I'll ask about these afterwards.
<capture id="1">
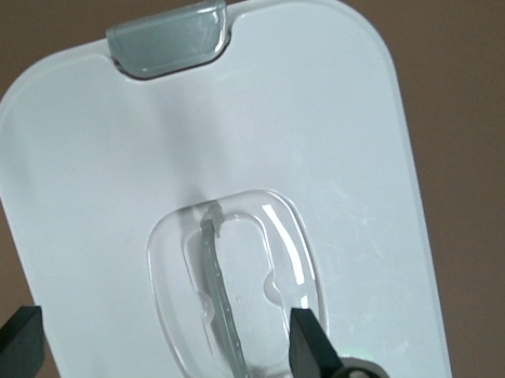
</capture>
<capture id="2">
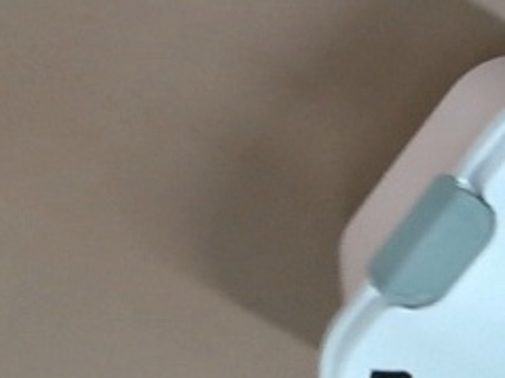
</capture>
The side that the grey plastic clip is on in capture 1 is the left.
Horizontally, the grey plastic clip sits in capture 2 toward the right.
